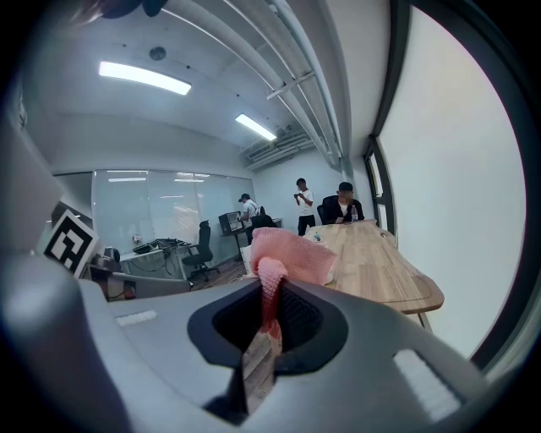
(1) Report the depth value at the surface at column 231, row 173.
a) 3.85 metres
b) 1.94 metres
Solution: a
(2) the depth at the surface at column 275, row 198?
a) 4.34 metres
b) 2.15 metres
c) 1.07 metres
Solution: a
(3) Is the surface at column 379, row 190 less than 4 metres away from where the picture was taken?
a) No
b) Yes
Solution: b
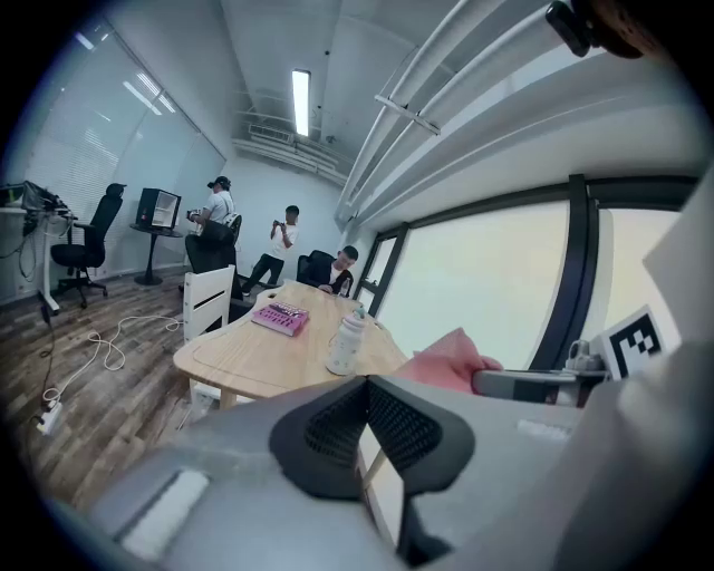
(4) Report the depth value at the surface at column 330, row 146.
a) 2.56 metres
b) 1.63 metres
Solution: a
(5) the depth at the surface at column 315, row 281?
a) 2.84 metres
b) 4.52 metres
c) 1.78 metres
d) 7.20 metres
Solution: c
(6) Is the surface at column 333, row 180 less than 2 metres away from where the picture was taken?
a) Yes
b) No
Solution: b
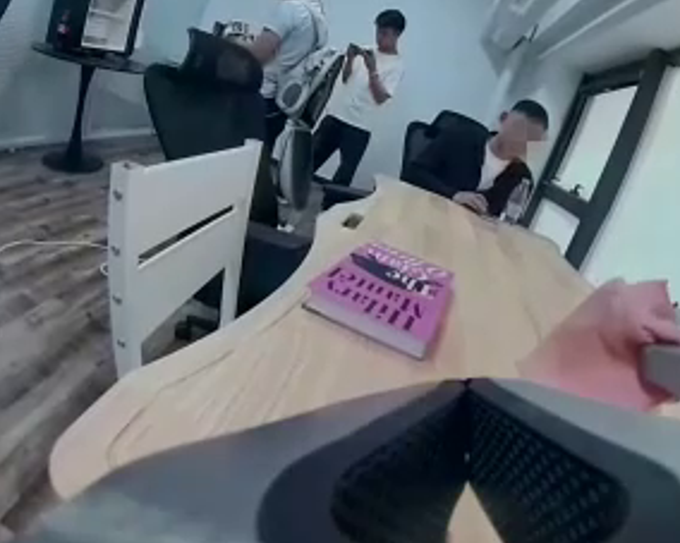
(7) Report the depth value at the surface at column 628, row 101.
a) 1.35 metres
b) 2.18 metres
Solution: a
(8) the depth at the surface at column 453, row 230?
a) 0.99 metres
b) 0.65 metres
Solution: a
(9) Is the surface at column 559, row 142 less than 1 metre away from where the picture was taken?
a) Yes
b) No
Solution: b
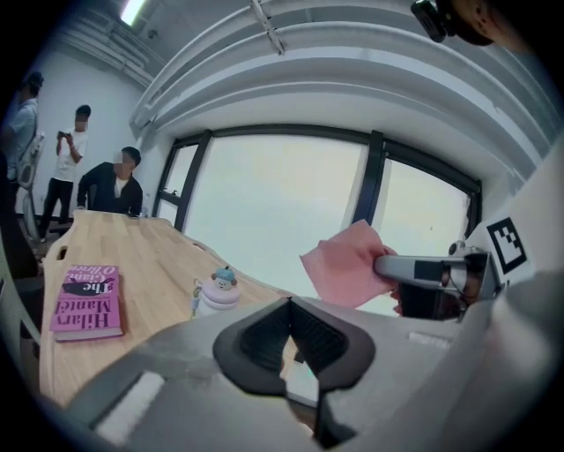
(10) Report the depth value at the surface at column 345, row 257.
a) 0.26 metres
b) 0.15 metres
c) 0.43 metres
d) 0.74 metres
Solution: b
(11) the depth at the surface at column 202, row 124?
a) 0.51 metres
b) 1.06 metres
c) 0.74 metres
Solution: b
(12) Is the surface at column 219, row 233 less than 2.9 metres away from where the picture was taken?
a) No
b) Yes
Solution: b
